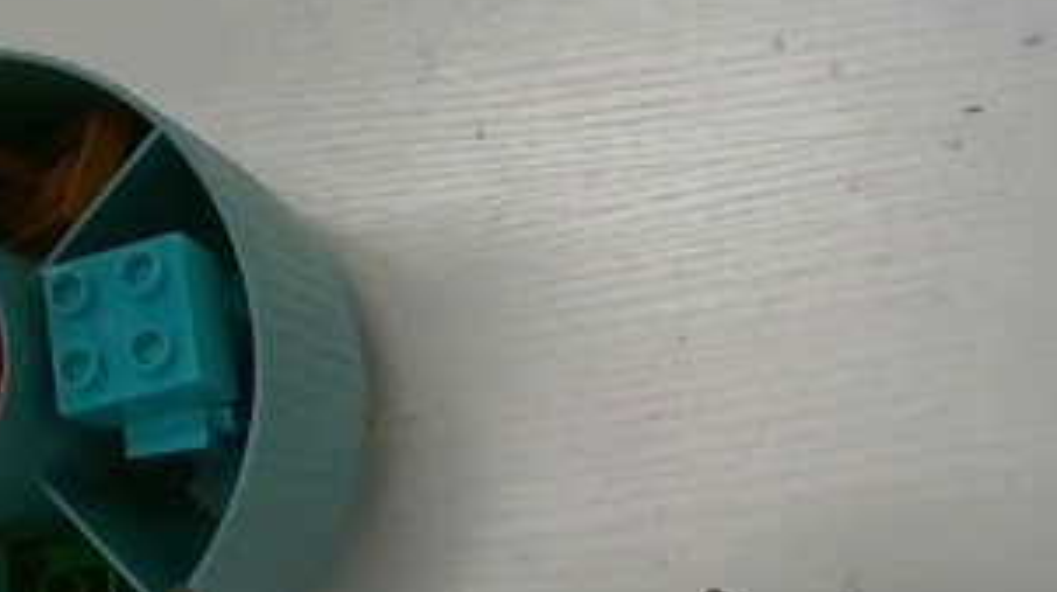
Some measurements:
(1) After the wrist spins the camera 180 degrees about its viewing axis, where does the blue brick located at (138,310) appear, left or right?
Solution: Right
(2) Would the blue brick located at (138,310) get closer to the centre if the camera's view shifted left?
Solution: Yes
